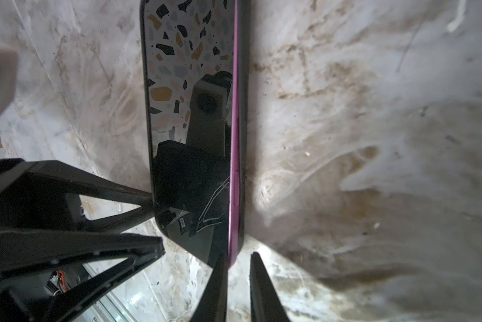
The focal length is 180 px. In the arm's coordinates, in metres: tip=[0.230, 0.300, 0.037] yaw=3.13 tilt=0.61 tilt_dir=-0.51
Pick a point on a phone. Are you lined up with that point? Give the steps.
Phone: pixel (195, 72)
Where the gripper would land if lowered straight down: (253, 242)
Gap right in the image ≈ -0.028 m
Gap up in the image ≈ 0.092 m
Image right, in the arm's axes = (cos(yaw), sin(yaw)) = (cos(3.13), sin(3.13)) = (-1.000, 0.012)
Image up, in the arm's axes = (-sin(yaw), cos(yaw)) = (-0.012, -1.000)
Move = gap right * image right + gap up * image up = -0.028 * (-1.000, 0.012) + 0.092 * (-0.012, -1.000) = (0.027, -0.092) m
Goal = tip + move = (0.230, 0.300) + (0.027, -0.092) = (0.257, 0.208) m
Distance to move = sqrt(0.027^2 + (-0.092)^2) = 0.096 m
Lined up (within 0.02 m)? 0.096 >= 0.02, so no
